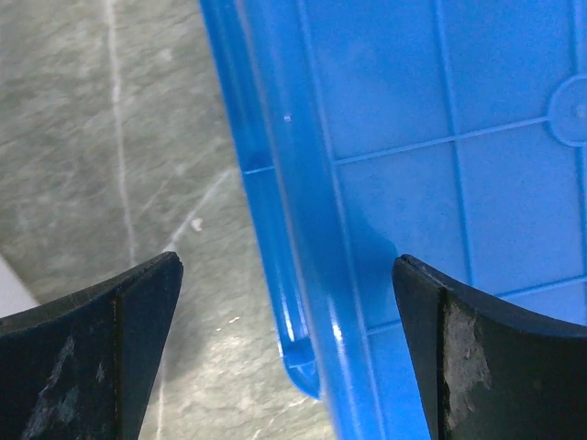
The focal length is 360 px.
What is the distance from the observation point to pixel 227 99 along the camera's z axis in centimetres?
25.6

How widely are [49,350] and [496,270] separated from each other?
0.527 feet

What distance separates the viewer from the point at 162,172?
26.2 cm

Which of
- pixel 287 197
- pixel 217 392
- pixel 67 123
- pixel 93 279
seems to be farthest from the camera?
pixel 217 392

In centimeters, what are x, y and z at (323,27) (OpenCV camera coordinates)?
(0.8, -6.9, 13.1)

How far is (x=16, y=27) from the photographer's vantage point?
23.8 cm

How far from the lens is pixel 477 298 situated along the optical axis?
0.097m

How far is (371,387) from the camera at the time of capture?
0.161m

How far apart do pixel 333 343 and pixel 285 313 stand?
0.135 m

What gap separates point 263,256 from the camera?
279 mm

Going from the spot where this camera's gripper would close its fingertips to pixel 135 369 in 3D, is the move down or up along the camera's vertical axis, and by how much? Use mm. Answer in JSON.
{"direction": "down", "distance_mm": 28}

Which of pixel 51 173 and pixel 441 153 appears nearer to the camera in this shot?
pixel 441 153

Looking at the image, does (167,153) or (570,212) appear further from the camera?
(167,153)

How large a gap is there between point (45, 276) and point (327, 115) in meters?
0.256

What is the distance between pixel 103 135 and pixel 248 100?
106 millimetres

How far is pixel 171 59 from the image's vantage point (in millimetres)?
249

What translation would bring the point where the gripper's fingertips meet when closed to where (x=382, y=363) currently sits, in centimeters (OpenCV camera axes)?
(4.0, 4.8, 0.9)

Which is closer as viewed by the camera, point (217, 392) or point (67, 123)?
point (67, 123)

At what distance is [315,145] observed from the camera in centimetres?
13.8

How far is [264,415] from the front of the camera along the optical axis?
0.304 metres

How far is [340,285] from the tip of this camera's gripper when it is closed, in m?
0.023

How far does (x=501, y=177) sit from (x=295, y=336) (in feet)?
0.659

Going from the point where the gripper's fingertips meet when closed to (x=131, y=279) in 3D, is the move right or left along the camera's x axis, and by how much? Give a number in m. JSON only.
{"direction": "left", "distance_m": 0.048}

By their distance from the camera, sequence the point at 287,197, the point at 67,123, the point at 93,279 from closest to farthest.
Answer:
the point at 287,197 < the point at 67,123 < the point at 93,279

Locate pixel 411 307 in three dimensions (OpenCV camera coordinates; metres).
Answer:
(0.040, 0.033, 0.131)

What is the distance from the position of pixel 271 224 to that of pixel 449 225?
0.149 meters

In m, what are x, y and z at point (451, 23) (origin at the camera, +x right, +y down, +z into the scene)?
(0.058, -0.074, 0.136)
